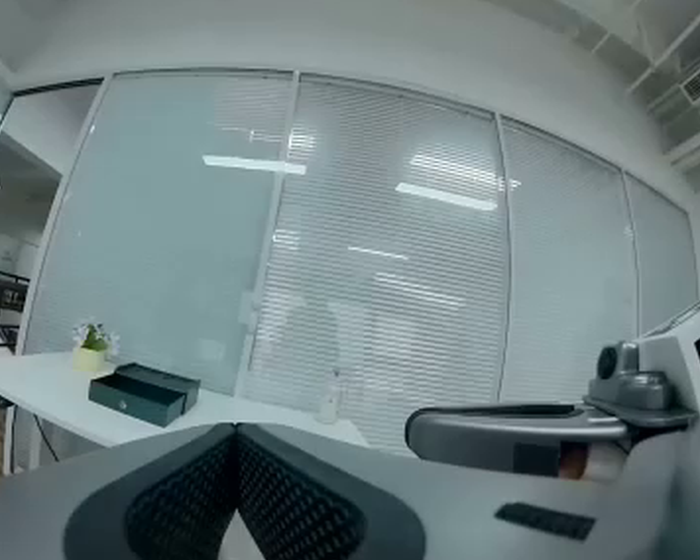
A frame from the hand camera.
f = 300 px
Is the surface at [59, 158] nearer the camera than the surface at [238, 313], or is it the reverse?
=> The surface at [238, 313] is the nearer one.
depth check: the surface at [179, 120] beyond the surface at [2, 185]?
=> no
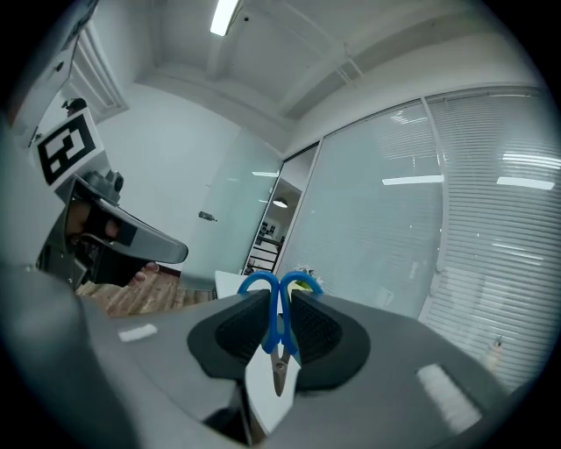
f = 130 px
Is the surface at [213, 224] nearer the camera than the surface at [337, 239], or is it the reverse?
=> The surface at [337, 239] is the nearer one.
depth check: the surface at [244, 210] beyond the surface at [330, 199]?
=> yes
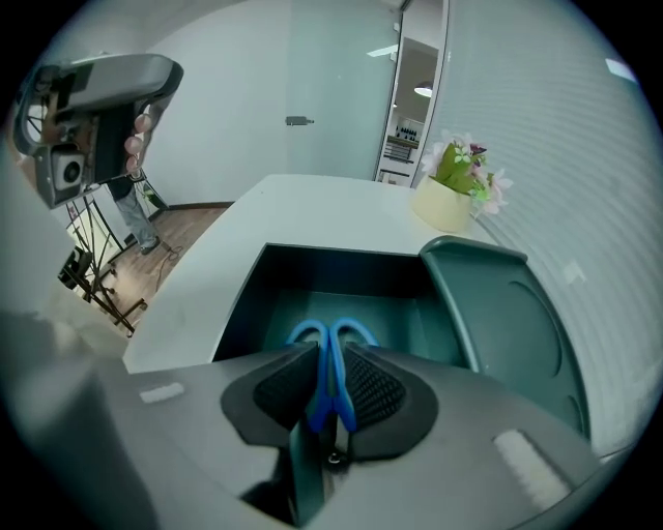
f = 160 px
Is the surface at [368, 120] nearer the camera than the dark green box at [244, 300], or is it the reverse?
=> The dark green box at [244, 300] is the nearer one.
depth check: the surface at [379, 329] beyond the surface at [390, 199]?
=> no
